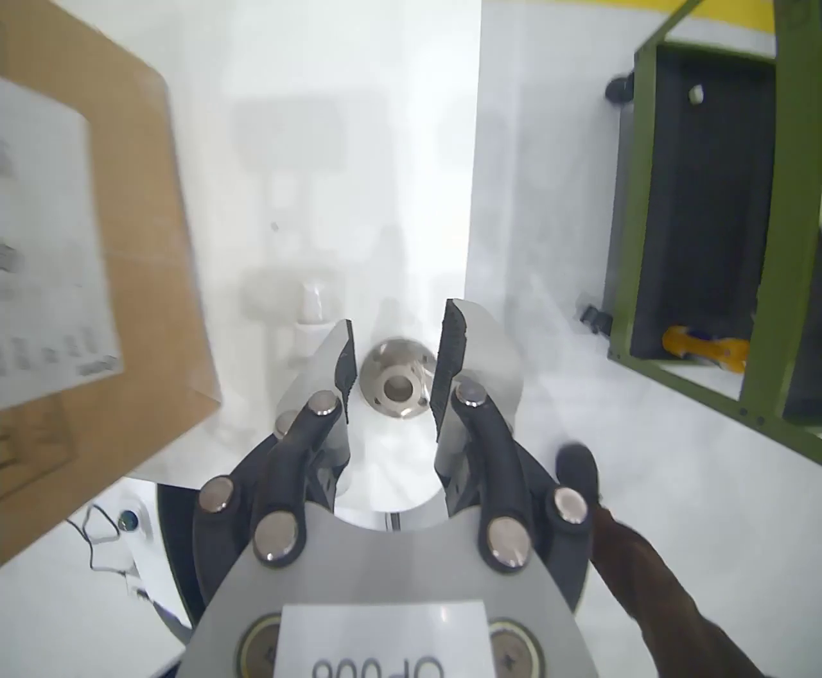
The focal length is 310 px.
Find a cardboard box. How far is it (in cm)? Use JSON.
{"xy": [124, 332], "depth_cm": 15.3}
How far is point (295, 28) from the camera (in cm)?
18.1
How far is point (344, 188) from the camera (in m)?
0.20
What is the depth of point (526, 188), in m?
0.76
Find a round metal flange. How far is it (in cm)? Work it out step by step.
Position in the image: (398, 370)
Opposite edges: (390, 416), (402, 338)
Apparent span = √((402 - 390)² + (416 - 338)²) = 79 px
Actual span ≈ 5.2 cm
Distance = focal length · actual span / apparent span = 310 · 5.2 / 79 = 20.4 cm
